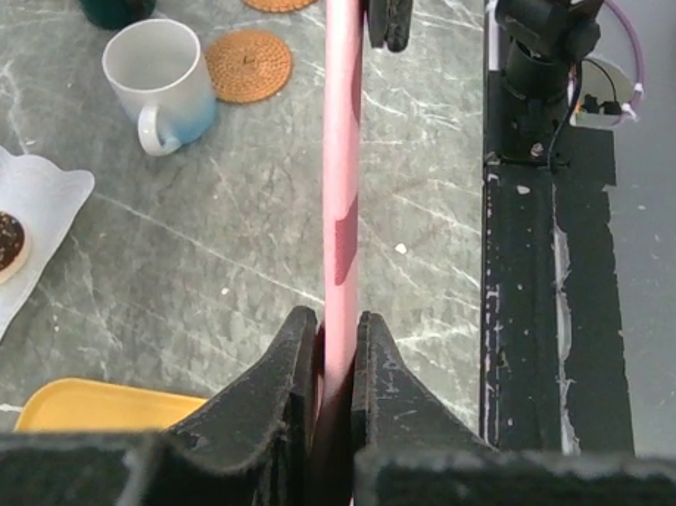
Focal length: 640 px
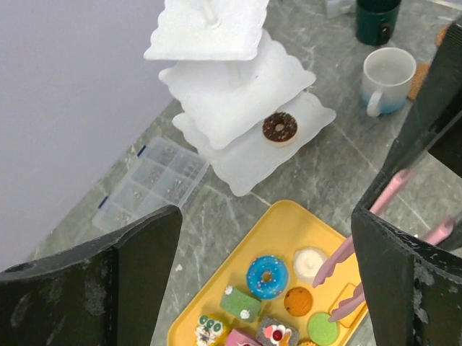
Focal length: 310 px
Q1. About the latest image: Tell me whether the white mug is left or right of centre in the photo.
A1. right

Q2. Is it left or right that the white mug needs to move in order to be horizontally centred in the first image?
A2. right

